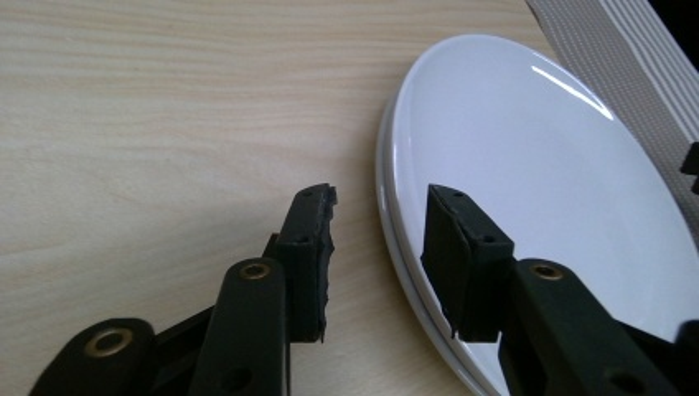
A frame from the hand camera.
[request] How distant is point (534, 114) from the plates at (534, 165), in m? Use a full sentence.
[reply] Taking depth into account, the plates at (534, 165) and point (534, 114) are 0.033 metres apart.
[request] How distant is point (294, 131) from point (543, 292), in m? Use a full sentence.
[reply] Taking depth into account, point (543, 292) and point (294, 131) are 0.119 metres apart.
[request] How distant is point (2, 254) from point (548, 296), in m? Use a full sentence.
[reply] Taking depth into account, point (548, 296) and point (2, 254) are 0.137 metres apart.
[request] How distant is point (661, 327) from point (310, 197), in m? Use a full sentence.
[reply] Taking depth into account, point (310, 197) and point (661, 327) are 0.216 metres apart.
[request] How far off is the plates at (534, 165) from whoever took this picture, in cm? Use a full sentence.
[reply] From the viewpoint of this photo, the plates at (534, 165) is 20.3 centimetres away.
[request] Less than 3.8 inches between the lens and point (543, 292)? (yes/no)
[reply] yes
